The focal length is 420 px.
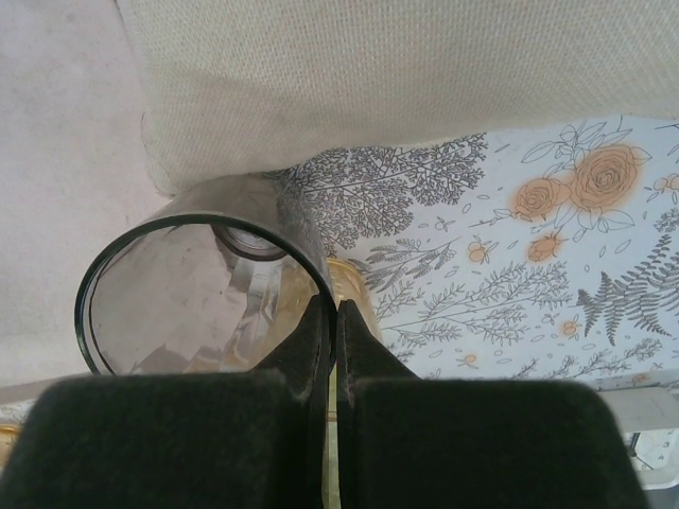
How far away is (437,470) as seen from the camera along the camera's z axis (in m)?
0.031

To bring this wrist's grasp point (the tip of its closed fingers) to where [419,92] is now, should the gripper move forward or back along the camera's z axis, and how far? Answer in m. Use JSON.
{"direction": "back", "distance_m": 0.023}

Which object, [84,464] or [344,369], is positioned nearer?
[84,464]

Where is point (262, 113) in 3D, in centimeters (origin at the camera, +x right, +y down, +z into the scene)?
(-2.6, -4.6, 13.9)

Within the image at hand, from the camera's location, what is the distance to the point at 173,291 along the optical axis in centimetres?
18.4

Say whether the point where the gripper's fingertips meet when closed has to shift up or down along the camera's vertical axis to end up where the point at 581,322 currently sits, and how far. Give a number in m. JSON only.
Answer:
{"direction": "down", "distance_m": 0.035}

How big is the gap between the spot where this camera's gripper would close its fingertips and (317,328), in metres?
0.040

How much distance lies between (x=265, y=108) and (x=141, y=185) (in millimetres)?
148

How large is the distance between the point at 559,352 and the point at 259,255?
0.254m

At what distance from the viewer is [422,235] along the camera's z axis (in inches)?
10.89

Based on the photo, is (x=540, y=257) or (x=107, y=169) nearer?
(x=107, y=169)

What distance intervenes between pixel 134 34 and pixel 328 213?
0.149m

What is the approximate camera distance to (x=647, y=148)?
0.249 metres

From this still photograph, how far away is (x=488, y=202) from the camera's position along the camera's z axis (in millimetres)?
265

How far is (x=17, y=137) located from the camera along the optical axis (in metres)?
0.234

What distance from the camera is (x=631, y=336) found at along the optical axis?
1.072 feet

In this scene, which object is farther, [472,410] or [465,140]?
[465,140]

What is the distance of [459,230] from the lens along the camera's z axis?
275mm

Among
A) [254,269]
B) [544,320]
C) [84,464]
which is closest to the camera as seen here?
[84,464]

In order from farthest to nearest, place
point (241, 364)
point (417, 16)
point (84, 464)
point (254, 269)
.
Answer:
point (254, 269)
point (241, 364)
point (417, 16)
point (84, 464)

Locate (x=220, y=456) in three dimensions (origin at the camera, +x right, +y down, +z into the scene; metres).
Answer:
(-0.009, 0.015, 0.031)

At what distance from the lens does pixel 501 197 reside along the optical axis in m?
0.264

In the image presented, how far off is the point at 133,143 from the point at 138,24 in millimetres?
116

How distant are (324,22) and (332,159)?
0.138 m

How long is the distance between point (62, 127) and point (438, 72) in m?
0.217

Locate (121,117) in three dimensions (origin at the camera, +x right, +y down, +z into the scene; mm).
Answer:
(-122, -75, 229)

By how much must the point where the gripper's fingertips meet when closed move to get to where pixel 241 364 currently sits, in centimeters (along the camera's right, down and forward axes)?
(-4.1, 2.9, 2.9)
